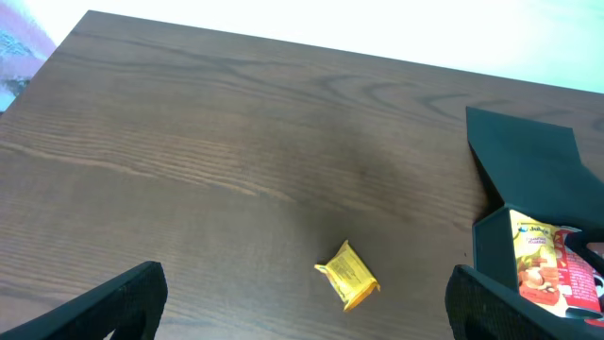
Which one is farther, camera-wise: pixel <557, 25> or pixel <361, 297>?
Pixel <557, 25> is the farther one.
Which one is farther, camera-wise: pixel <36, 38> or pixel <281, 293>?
Pixel <36, 38> is the farther one.
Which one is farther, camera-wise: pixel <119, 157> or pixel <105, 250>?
Pixel <119, 157> is the farther one.
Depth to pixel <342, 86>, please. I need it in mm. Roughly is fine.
Its depth is about 584 millimeters.
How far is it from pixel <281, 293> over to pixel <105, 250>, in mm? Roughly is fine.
It's about 249 millimeters.
